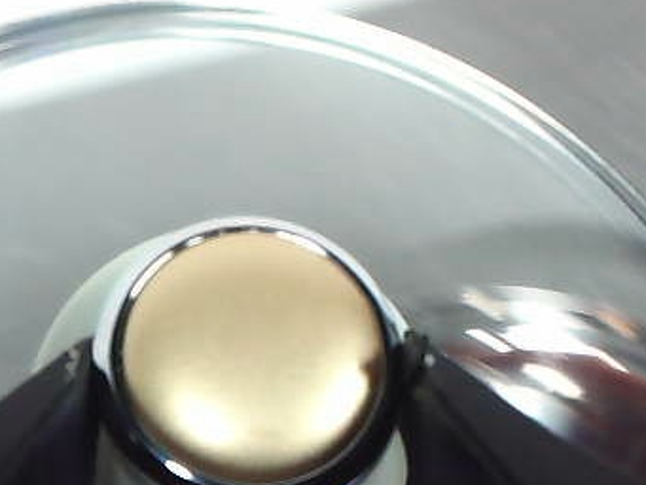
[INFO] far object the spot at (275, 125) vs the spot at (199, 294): spot at (275, 125)
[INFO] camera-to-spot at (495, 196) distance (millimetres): 628
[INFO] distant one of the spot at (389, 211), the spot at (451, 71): spot at (389, 211)
